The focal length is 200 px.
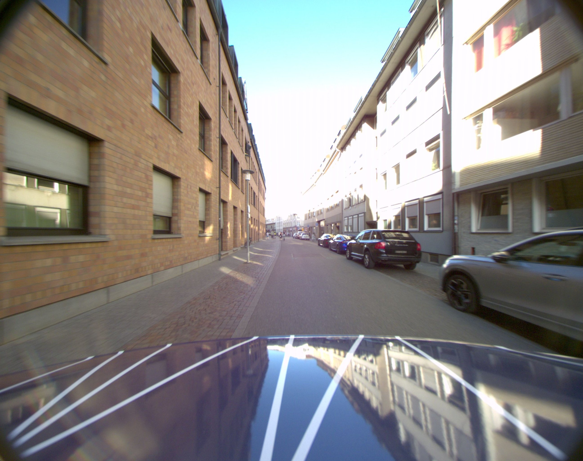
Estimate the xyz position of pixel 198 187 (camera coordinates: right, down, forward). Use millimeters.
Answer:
(-4051, -1939, 8843)

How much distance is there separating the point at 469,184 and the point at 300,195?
64.6m

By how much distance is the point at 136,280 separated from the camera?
5246 mm

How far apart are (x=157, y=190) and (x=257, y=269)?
4.86 meters

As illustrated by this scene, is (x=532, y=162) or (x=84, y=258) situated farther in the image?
(x=532, y=162)

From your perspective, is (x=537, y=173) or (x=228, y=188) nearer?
(x=537, y=173)

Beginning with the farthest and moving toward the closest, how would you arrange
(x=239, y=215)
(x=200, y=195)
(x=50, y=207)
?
(x=239, y=215) > (x=200, y=195) > (x=50, y=207)

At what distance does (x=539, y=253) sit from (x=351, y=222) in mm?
18913

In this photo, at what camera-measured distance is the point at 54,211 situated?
3919 mm

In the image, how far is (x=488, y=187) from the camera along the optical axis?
21.0 ft

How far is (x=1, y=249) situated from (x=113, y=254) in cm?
163

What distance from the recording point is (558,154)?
5110 millimetres

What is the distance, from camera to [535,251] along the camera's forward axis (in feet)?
9.72

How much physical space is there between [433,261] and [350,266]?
389cm

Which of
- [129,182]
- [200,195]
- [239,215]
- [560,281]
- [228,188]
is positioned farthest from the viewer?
[239,215]

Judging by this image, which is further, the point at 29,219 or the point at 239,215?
the point at 239,215

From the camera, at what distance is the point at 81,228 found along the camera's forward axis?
4.24m

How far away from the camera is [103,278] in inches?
170

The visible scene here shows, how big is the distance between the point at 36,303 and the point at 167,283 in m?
3.38

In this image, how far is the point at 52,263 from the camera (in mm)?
3422

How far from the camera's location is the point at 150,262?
5782 millimetres

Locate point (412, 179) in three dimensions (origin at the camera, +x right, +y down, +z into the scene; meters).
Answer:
(6.49, -2.89, 11.09)

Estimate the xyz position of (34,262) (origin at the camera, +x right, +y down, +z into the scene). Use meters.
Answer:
(-4.02, 0.46, 3.18)
